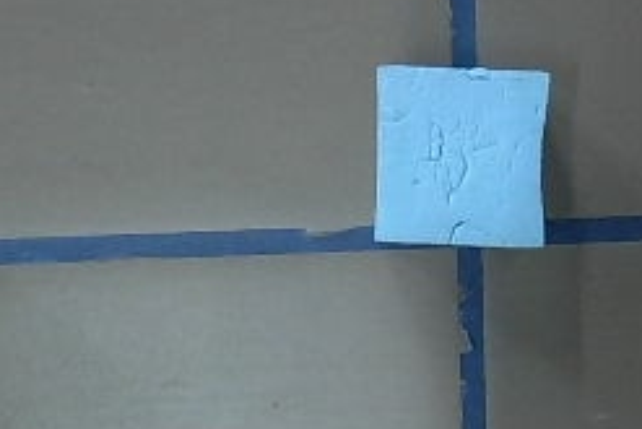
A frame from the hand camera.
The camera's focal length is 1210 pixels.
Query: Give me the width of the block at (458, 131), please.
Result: 0.055 metres
